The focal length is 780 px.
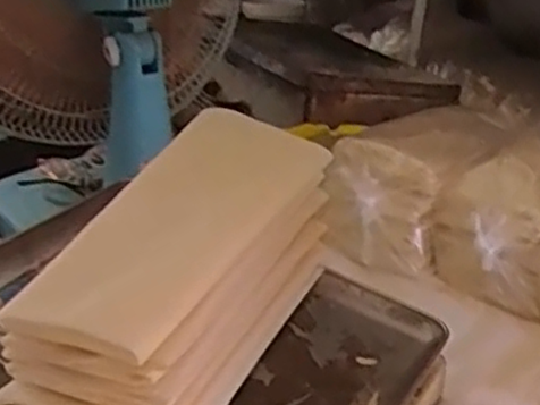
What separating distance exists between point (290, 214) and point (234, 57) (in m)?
0.50

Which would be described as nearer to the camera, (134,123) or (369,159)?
(369,159)

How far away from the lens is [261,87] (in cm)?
104.2

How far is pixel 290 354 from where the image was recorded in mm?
578

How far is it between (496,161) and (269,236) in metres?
0.33

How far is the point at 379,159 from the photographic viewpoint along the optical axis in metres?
0.81

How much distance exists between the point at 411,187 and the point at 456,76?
391mm

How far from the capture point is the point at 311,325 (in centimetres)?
61.0

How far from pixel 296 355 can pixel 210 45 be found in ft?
1.76

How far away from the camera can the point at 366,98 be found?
999 mm

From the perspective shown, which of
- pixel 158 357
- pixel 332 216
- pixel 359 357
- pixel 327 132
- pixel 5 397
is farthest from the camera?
pixel 327 132

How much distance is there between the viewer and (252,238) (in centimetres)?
52.2

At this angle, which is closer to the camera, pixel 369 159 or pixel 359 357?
pixel 359 357

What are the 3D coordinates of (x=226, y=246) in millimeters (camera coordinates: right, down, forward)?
(-28, 28, 505)

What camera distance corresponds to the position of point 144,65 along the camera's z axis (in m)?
0.82

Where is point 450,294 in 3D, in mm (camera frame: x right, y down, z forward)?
(185, 94, 783)

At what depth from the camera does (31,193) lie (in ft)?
3.10

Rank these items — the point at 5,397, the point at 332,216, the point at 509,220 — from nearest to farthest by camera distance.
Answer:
the point at 5,397 → the point at 509,220 → the point at 332,216

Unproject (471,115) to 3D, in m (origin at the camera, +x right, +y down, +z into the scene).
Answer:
(0.265, -0.115, 0.998)

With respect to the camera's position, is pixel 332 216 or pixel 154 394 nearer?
pixel 154 394

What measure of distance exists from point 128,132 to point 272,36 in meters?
0.35

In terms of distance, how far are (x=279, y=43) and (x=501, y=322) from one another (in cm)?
58.2

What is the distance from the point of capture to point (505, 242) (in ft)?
2.46
